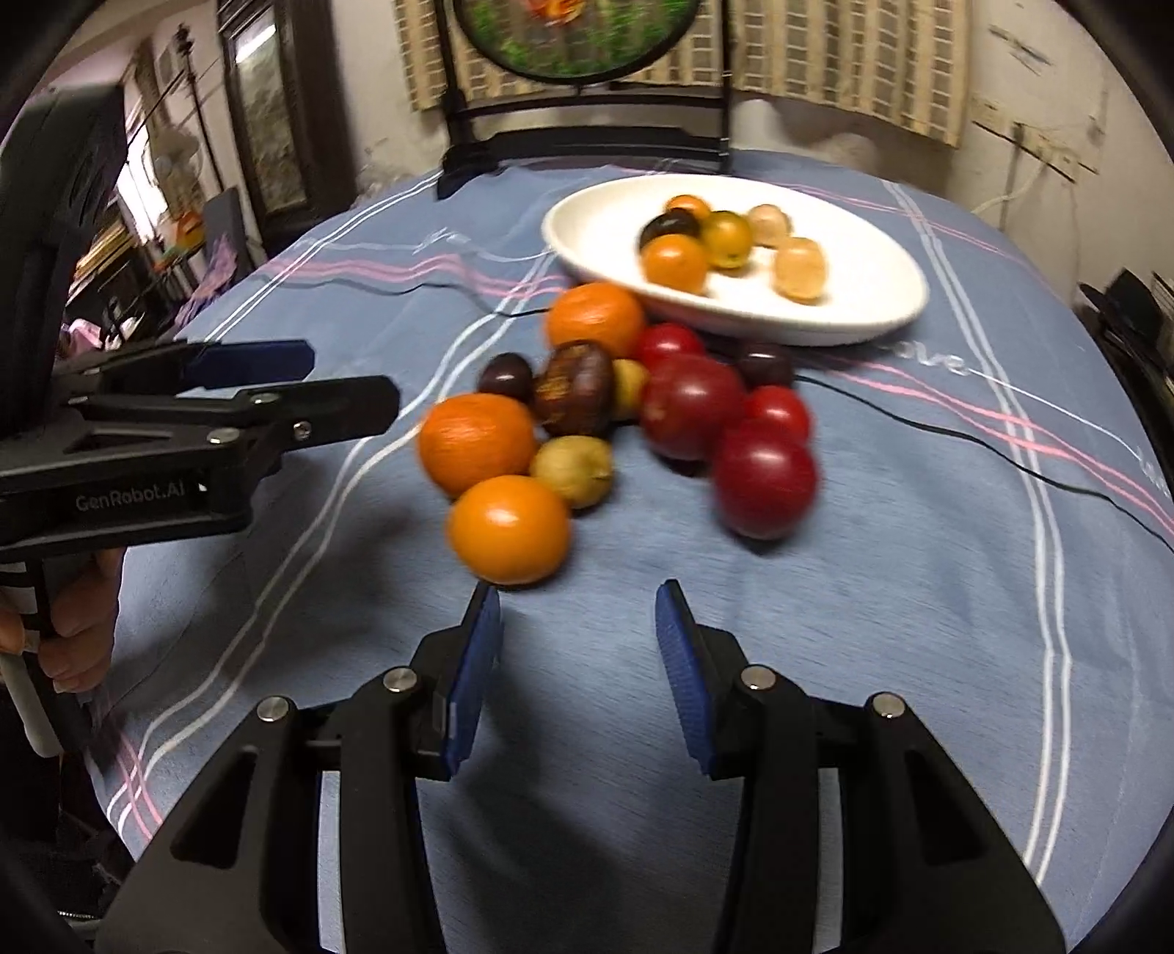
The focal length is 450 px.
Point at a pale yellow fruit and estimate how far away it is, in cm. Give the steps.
Pixel: (572, 465)
Endpoints: (547, 441), (608, 491)
Size in pixels = sqrt((608 - 547)^2 + (491 - 441)^2) = 79 px
Real size: about 2.7 cm
Distance = focal length * real size / size in pixels = 450 * 2.7 / 79 = 15.4 cm
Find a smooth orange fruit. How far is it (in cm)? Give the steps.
Pixel: (511, 525)
Endpoints: (470, 488), (553, 571)
Size in pixels = sqrt((553 - 470)^2 + (571 - 488)^2) = 117 px
Real size: about 3.6 cm
Distance = focal length * real size / size in pixels = 450 * 3.6 / 117 = 13.8 cm
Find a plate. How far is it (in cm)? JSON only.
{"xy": [878, 289], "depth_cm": 23.0}
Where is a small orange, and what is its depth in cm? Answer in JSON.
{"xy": [601, 312], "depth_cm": 18.5}
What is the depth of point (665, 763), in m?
0.10
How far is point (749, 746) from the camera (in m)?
0.06
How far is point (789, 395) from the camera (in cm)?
15.7
